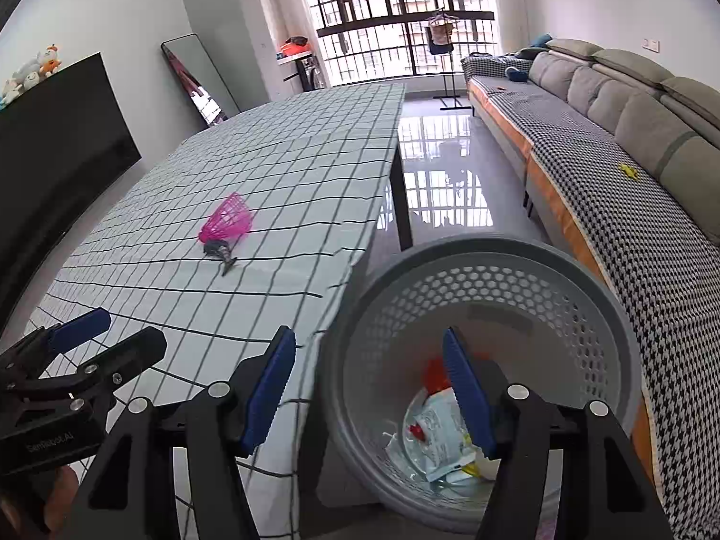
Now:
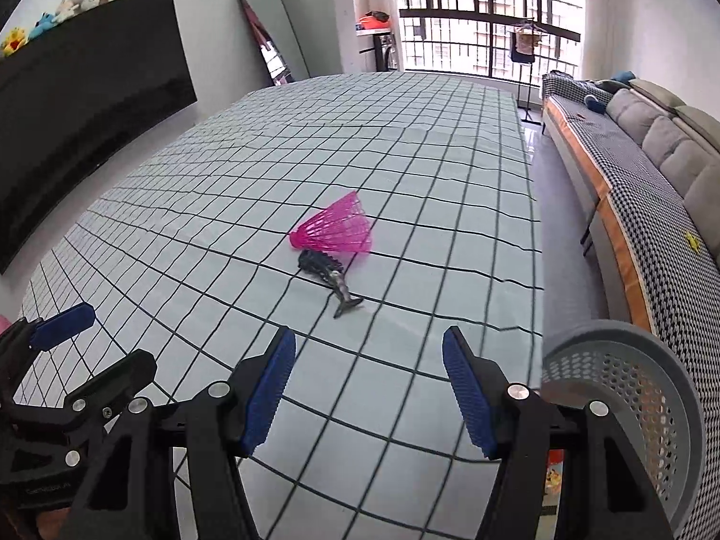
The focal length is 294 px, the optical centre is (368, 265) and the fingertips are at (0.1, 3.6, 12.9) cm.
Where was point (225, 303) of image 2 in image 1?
[160, 289]
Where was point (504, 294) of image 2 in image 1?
[340, 231]
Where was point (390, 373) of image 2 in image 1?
[252, 299]
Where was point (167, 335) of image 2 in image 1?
[126, 321]
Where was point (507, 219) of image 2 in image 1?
[356, 182]
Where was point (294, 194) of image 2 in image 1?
[207, 210]
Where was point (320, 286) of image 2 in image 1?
[215, 261]
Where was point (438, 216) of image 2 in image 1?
[301, 195]
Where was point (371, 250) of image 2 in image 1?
[250, 230]
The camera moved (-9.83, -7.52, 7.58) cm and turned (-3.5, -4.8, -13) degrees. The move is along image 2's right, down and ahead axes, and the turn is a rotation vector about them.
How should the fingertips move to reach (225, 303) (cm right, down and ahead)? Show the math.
Same point in image 1: (160, 289)
Lens distortion: too large to triangulate
Estimated depth ≈ 22.7 cm
Right of the camera ≈ -12.1 cm
Down from the camera ≈ 3.2 cm
From the fingertips = (right, down, depth) − fingertips = (-12.1, 3.2, 22.7) − (0.1, 3.6, 12.9) = (-12.2, -0.4, 9.8) cm
Would closing now pinch that exact spot? no
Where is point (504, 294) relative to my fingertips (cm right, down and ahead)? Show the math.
Same point in image 1: (340, 231)
Lens distortion: too large to triangulate
Estimated depth ≈ 20.6 cm
Right of the camera ≈ 10.4 cm
Down from the camera ≈ 2.2 cm
From the fingertips = (right, down, depth) − fingertips = (10.4, 2.2, 20.6) − (0.1, 3.6, 12.9) = (10.3, -1.4, 7.7) cm
Would closing now pinch that exact spot? no
